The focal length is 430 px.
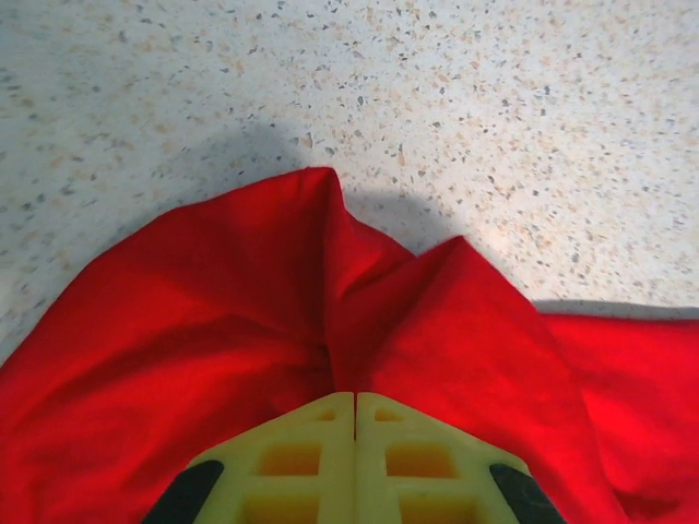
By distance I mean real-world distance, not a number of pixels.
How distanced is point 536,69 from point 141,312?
0.674 feet

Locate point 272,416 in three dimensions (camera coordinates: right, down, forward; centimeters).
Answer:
(-2.8, 5.6, 15.3)

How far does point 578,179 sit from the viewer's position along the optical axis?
8.31 inches

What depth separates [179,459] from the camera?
143 millimetres

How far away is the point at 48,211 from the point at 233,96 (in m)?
0.075

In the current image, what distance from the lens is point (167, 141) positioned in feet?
0.497

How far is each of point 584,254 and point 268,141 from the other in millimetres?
162

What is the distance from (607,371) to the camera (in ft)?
0.670

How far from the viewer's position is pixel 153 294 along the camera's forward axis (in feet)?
0.471

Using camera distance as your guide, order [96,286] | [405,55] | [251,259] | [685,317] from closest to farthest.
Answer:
[96,286], [251,259], [405,55], [685,317]

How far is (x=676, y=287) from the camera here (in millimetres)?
231

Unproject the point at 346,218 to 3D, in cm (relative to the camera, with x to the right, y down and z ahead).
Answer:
(-0.1, -1.6, 16.5)

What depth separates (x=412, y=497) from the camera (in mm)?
58

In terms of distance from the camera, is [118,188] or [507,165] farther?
[507,165]

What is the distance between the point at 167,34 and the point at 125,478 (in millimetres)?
154

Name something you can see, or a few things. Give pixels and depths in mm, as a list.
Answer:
- red cloth [218,306]: 152 mm

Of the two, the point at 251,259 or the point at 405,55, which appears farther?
the point at 405,55

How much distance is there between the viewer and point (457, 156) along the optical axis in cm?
18.9
